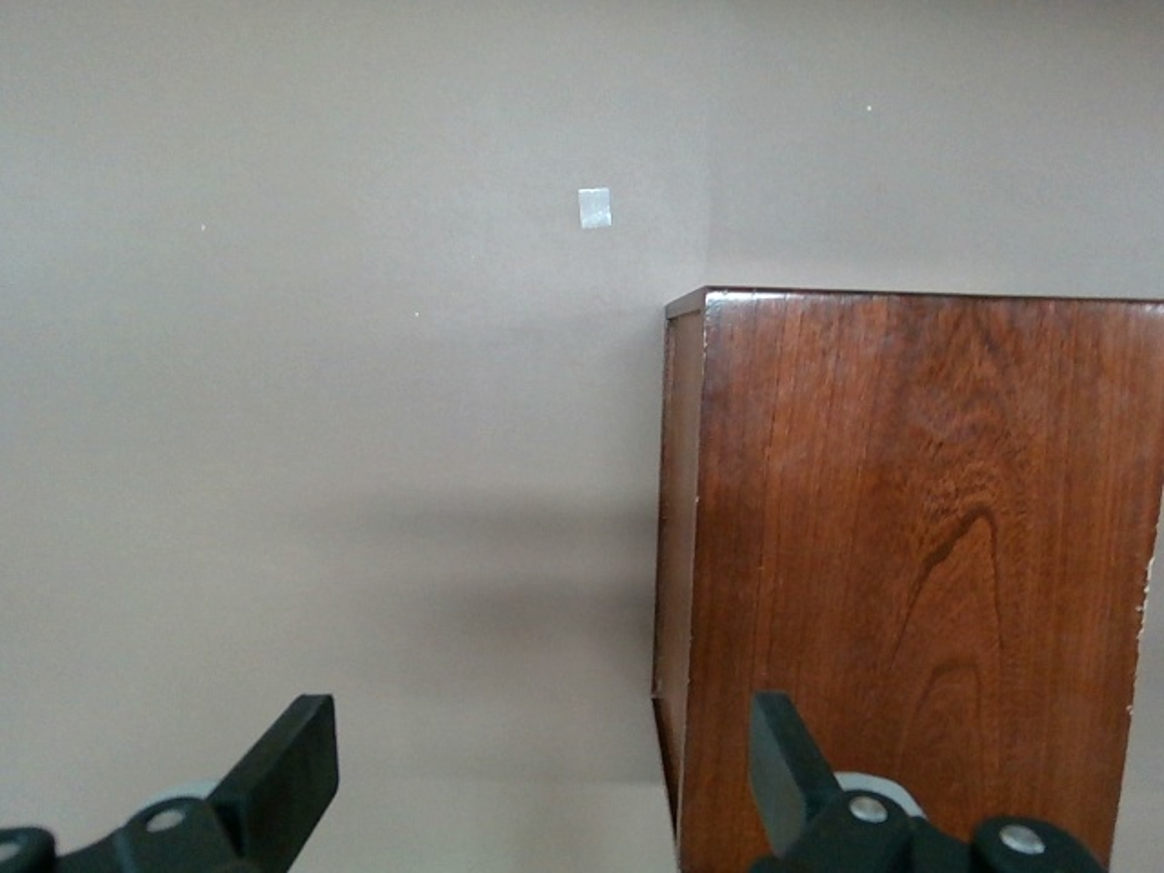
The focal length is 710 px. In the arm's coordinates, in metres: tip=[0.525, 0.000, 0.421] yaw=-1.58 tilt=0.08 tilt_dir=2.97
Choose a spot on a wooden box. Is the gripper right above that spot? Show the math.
Wooden box: pixel (912, 499)
Going straight down, the gripper lands at: (581, 434)
Error right in the picture ≈ 0.183 m
Error up in the picture ≈ -0.008 m
Picture right, in the arm's axes = (cos(yaw), sin(yaw)) = (cos(-1.58), sin(-1.58)) = (-0.009, -1.000)
Picture up, in the arm's axes = (-sin(yaw), cos(yaw)) = (1.000, -0.009)
Move = error right × picture right + error up × picture up = 0.183 × (-0.009, -1.000) + (-0.008) × (1.000, -0.009) = (-0.010, -0.183) m
New position = tip + move = (0.525, 0.000) + (-0.010, -0.183) = (0.515, -0.183) m
Length of the move = √((-0.010)² + (-0.183)²) = 0.183 m
Lined up (within 0.02 m)? 0.183 ≥ 0.02, so no
